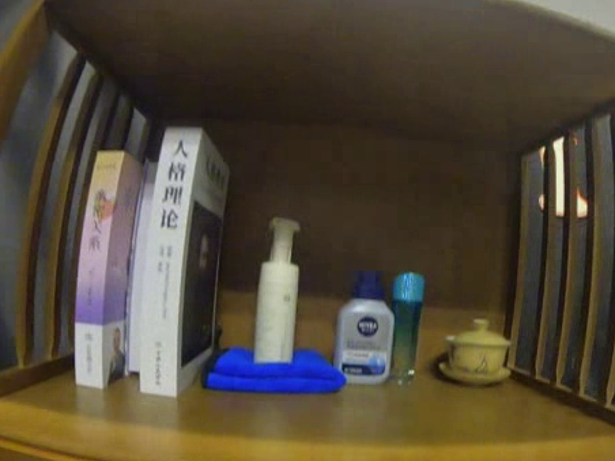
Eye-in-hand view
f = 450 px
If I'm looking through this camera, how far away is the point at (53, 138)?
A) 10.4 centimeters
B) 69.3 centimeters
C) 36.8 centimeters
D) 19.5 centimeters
C) 36.8 centimeters
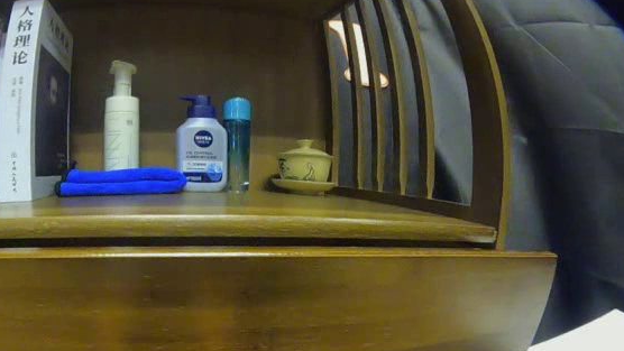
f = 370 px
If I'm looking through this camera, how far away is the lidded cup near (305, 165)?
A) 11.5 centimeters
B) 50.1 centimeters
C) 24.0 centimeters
B) 50.1 centimeters
